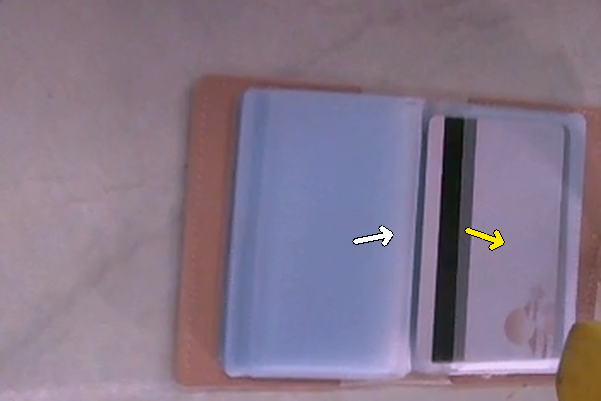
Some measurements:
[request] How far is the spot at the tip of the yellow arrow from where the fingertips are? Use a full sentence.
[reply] The Euclidean distance from the gripper fingertips to the spot at the tip of the yellow arrow is 18 cm.
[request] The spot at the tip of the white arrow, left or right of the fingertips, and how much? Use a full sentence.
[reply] Measured left/right from the fingertips, the spot at the tip of the white arrow sits 6 cm right.
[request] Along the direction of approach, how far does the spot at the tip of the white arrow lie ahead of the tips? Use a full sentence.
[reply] Along the gripper's pointing direction, the spot at the tip of the white arrow lies ahead of the fingertips by 12 cm.
